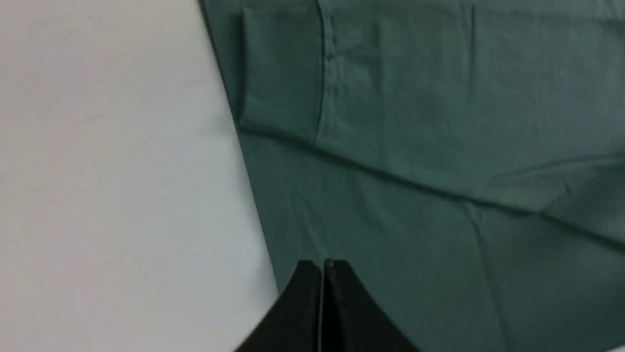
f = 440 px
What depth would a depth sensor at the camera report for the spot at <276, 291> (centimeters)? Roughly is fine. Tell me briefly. The spot at <276, 291> lies at roughly 31 centimeters from the camera.
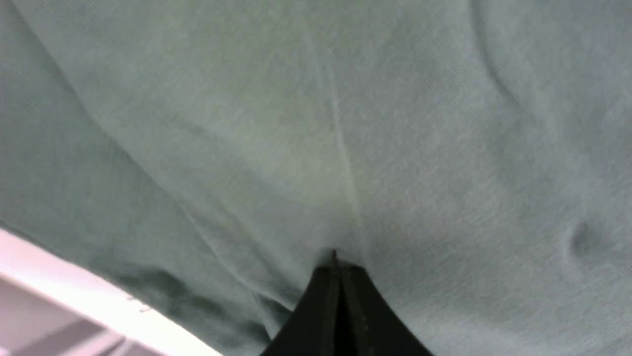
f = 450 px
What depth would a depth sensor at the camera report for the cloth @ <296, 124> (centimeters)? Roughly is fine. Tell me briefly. The cloth @ <296, 124> lies at roughly 11 centimeters from the camera.
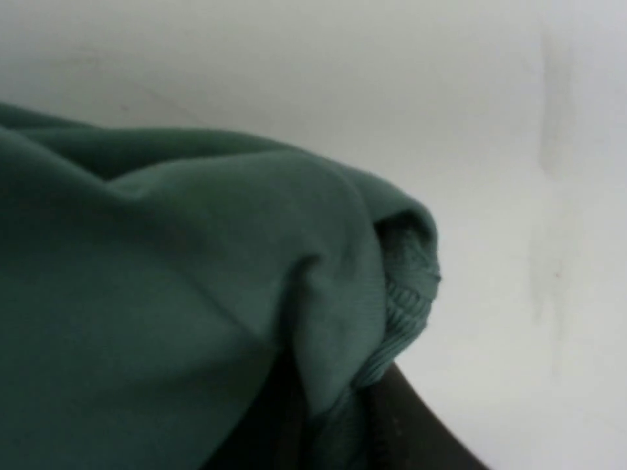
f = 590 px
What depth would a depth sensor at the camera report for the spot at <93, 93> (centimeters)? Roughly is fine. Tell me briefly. The spot at <93, 93> lies at roughly 11 centimeters from the camera.
